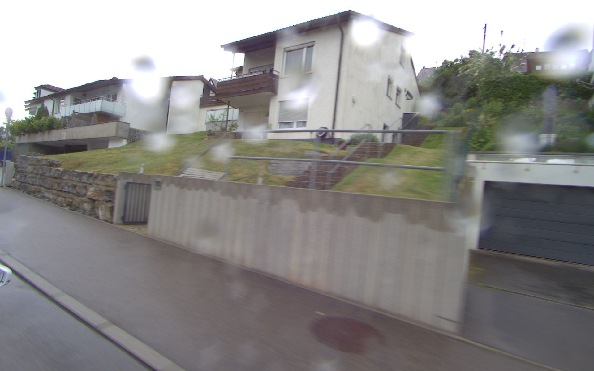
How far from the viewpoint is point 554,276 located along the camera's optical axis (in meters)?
6.77

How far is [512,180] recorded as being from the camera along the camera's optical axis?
30.3 ft

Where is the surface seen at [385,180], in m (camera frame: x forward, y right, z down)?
(6.44, 1.83, -0.28)

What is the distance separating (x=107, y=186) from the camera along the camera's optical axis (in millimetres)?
8300

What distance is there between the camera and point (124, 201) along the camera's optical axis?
301 inches

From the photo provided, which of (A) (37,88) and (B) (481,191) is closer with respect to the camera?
(B) (481,191)

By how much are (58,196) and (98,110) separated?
61.1 feet

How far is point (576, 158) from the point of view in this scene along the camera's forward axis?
850cm

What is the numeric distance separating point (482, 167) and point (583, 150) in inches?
110

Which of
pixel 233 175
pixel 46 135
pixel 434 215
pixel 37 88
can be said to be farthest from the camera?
pixel 37 88

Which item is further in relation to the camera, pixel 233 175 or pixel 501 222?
pixel 501 222

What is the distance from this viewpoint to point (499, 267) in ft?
23.7

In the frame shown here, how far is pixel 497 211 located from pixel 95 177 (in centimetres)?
1217

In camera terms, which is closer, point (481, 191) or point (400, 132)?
point (400, 132)

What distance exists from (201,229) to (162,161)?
16.9ft

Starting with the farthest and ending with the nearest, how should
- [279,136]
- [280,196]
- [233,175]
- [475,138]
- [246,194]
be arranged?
[279,136] → [475,138] → [233,175] → [246,194] → [280,196]

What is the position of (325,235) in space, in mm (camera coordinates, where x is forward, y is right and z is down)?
(4479, 405, 590)

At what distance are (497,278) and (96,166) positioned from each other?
1257cm

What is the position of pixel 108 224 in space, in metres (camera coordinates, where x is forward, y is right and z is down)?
(7.45, -4.64, 0.72)

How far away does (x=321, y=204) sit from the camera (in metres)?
4.58

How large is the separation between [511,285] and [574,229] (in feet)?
16.7

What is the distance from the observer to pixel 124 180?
7.58m

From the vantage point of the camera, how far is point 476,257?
8160mm
